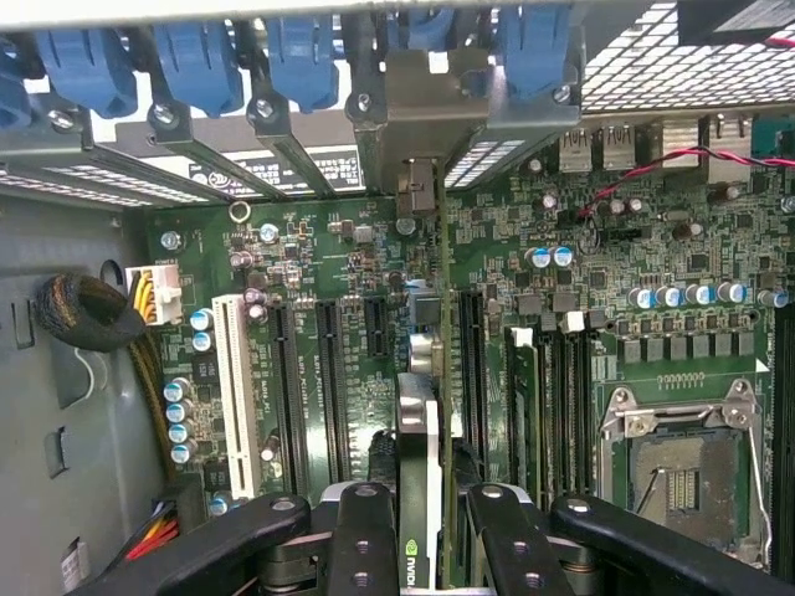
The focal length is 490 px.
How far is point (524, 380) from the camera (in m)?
0.199
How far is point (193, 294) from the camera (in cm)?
21.0
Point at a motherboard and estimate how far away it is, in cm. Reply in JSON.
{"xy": [603, 338], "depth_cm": 21.7}
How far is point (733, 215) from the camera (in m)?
0.214
